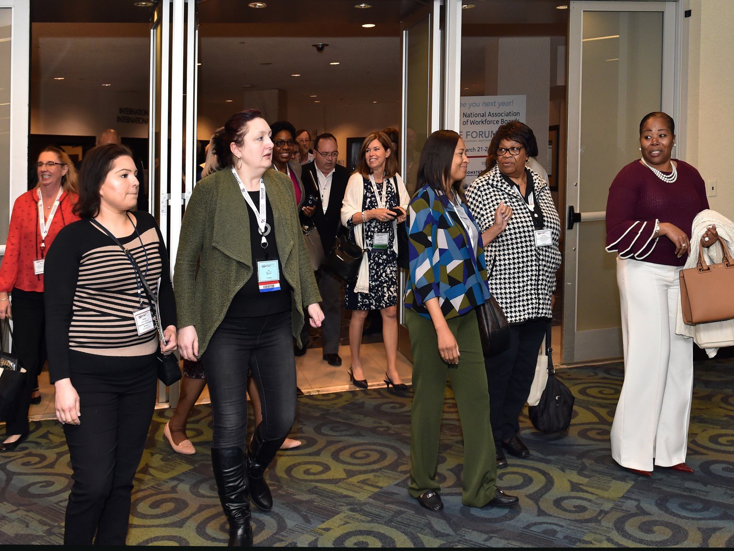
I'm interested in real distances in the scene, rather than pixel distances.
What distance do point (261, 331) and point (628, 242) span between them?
178 centimetres

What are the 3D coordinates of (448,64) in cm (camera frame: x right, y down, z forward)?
(59, -153, 523)

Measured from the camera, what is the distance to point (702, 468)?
358cm

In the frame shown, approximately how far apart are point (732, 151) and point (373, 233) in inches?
128

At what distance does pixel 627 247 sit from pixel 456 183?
915mm

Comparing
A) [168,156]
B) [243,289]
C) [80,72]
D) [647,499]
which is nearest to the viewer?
[243,289]

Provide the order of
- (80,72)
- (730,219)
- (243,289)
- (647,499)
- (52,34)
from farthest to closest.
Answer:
(80,72)
(52,34)
(730,219)
(647,499)
(243,289)

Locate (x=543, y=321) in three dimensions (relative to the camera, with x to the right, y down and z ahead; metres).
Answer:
(0.86, 0.23, 3.54)

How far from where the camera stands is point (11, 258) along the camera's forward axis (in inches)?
155

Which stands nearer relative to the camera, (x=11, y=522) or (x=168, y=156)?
(x=11, y=522)

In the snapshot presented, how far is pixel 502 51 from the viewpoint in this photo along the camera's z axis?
8.22 m

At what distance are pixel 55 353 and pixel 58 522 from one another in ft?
4.00

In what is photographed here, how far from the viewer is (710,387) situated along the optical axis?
5.06 metres

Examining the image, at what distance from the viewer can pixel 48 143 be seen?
567 inches

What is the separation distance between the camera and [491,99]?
7.15 m

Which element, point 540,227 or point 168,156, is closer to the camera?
point 540,227

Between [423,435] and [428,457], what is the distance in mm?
111

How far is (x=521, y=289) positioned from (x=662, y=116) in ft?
3.48

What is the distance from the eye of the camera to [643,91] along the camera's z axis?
5.84 meters

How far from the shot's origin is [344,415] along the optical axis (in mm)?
4501

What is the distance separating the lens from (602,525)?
294 centimetres

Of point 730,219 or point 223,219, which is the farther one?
point 730,219

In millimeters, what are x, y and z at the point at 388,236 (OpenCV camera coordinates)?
(152, -271, 5027)
